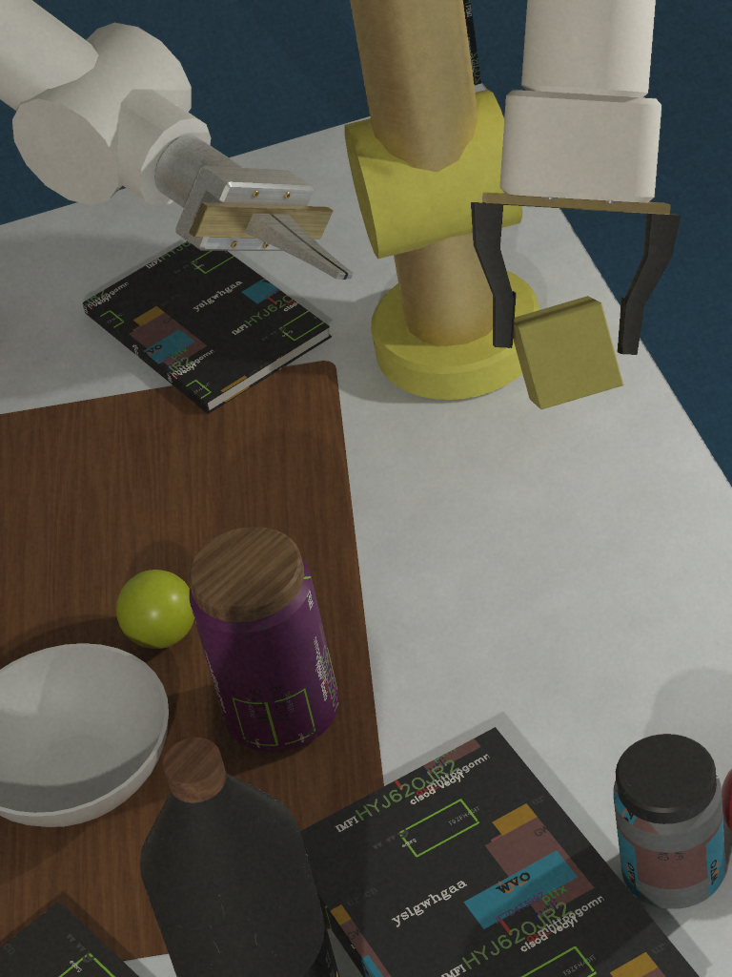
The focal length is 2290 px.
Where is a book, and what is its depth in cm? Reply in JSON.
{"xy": [206, 322], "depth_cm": 189.5}
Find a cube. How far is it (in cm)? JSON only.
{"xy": [566, 352], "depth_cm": 128.6}
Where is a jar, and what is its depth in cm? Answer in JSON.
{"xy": [263, 638], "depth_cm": 148.5}
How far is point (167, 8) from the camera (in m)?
3.896
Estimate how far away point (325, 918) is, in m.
1.462
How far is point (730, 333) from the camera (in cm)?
310.1
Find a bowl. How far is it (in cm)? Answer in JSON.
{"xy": [76, 733], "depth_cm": 160.5}
